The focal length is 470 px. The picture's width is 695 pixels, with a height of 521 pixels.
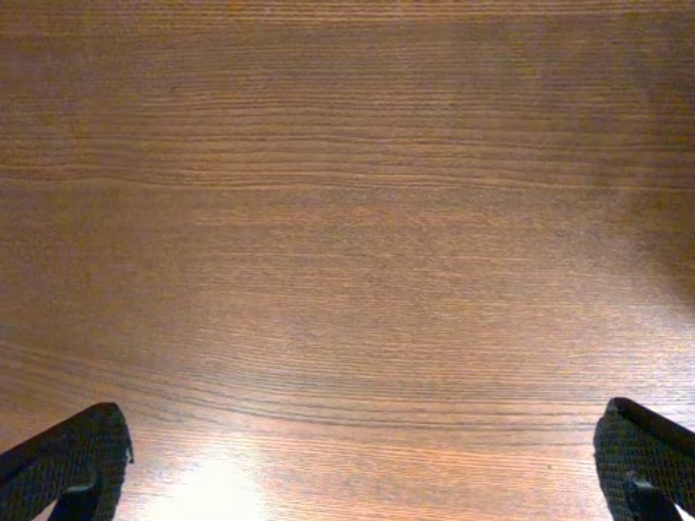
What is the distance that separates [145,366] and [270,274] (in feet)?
0.390

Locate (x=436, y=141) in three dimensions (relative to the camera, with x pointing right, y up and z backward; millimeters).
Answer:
(57, 76, -296)

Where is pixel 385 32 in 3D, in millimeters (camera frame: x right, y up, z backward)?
(24, 144, -295)

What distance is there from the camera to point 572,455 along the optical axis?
0.988 ft

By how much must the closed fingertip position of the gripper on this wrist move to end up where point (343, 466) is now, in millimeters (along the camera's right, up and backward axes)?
(-6, -111, -235)

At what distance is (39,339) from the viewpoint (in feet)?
1.188

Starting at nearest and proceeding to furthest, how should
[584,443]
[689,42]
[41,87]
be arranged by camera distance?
1. [689,42]
2. [584,443]
3. [41,87]

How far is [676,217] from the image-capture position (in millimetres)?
276

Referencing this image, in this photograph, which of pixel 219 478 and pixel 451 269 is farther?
pixel 219 478

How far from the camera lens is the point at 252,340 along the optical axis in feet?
1.090

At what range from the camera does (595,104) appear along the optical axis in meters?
0.278

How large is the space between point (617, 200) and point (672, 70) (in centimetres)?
8.2

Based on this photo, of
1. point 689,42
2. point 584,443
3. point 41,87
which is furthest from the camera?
point 41,87

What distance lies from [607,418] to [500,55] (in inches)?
9.97

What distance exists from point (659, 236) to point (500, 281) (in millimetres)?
100

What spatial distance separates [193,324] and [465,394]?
0.195 metres

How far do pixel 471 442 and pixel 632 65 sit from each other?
258 mm

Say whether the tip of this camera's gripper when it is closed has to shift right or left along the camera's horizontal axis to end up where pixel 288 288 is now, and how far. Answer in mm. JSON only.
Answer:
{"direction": "left", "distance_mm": 43}

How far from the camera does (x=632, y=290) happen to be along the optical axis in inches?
11.20

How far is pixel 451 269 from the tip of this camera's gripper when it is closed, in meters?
0.219

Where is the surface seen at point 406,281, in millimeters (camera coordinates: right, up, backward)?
(39, -14, -309)

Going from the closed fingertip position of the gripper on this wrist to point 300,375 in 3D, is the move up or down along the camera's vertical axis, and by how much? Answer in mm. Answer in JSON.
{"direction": "down", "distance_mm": 46}

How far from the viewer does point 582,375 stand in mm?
295

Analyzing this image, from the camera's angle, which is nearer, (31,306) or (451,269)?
(451,269)

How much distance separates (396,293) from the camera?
1.020 feet

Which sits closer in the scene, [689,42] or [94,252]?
[689,42]

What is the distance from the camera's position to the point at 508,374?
303mm
